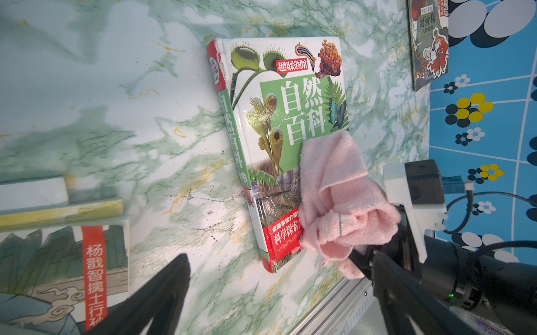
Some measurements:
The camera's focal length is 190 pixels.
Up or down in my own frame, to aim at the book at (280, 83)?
up
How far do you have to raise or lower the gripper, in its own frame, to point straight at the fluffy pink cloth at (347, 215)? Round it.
down by 5cm
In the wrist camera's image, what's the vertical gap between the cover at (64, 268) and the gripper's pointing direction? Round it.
down by 4cm
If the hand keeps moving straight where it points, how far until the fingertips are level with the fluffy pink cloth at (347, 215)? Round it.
9cm
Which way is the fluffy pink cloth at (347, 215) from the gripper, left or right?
right
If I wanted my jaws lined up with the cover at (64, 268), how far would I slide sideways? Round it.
left by 15cm
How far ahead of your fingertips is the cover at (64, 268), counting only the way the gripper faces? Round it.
2cm
